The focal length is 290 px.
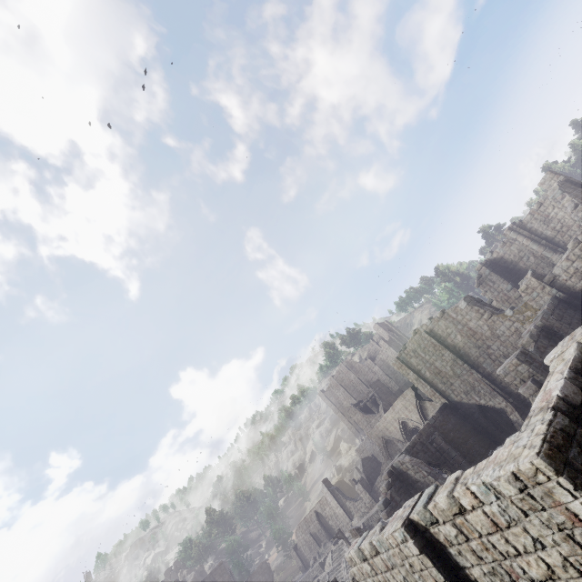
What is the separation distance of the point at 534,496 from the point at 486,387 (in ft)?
80.0

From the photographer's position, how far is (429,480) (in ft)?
67.4

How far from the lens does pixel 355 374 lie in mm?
60500

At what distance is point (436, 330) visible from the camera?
1077 inches

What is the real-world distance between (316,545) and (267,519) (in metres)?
36.2

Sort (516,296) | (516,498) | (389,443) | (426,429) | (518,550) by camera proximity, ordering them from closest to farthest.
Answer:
(516,498) → (518,550) → (426,429) → (516,296) → (389,443)

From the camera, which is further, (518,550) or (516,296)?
(516,296)

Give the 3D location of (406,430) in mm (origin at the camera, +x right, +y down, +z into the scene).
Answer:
(13379, 16234, 33844)

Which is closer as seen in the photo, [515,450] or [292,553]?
[515,450]

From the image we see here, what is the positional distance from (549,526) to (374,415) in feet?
155

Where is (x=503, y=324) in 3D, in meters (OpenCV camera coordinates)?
(16.75, 2.62, 22.95)

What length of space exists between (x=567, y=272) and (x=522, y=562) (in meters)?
20.1

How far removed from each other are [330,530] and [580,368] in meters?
48.8

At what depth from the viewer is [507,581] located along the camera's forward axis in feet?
20.2

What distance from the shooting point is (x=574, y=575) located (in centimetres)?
507

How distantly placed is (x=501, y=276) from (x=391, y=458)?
24.6 meters

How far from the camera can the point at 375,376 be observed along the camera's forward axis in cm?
5772

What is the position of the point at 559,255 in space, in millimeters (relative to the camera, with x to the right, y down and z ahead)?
(23779, -3179, 25750)

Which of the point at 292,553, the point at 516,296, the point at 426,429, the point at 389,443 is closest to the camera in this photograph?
the point at 426,429

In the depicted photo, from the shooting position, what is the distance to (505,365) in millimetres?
14195

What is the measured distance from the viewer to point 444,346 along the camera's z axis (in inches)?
1064

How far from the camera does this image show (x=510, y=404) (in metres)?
23.8

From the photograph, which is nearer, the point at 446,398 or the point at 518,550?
the point at 518,550
